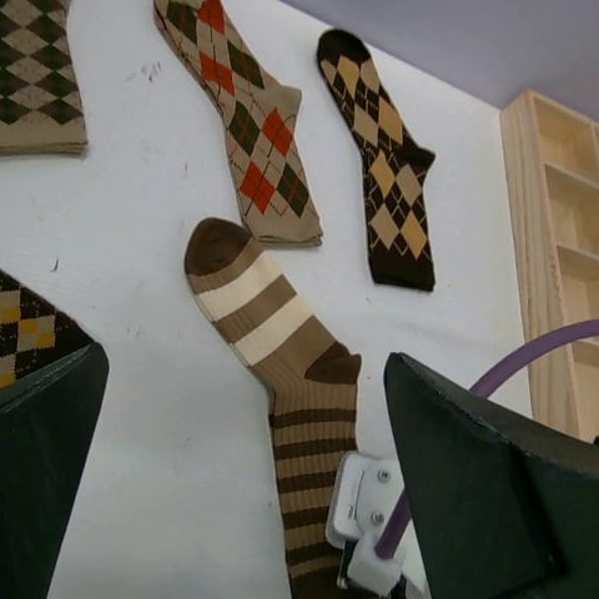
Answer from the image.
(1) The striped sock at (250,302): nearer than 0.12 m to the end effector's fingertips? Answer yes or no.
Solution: No
